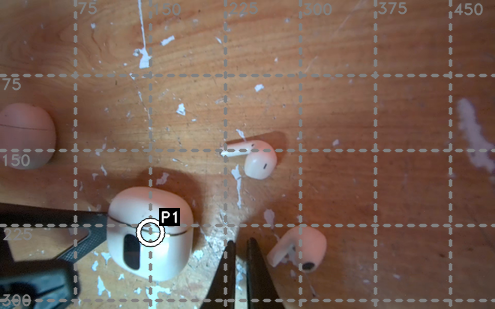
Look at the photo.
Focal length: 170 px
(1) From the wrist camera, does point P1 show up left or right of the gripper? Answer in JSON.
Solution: {"answer": "left"}
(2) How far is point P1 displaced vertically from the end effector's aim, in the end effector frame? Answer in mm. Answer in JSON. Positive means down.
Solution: {"down_mm": -8}
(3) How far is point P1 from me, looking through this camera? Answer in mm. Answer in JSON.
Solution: {"answer_mm": 94}
